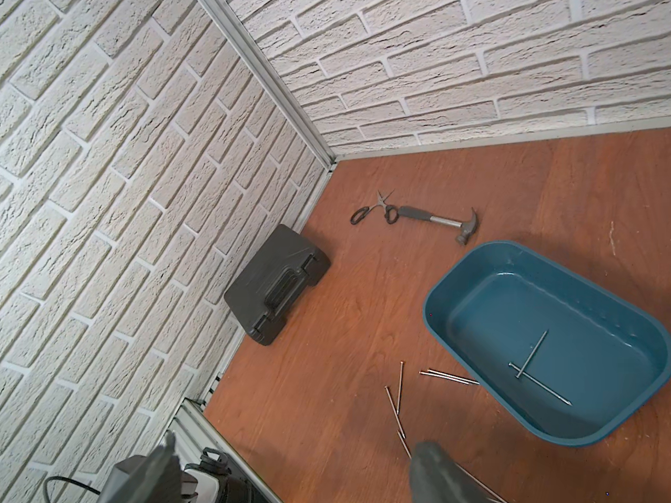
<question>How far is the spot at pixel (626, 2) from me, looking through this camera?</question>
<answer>About 19.3 inches.</answer>
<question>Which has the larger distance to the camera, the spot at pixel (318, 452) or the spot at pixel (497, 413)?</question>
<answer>The spot at pixel (318, 452).</answer>
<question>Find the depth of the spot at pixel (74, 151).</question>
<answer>About 24.3 inches.</answer>
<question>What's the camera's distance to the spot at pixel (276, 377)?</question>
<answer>About 27.6 inches.</answer>
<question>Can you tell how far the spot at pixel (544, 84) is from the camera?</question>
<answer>About 24.2 inches.</answer>
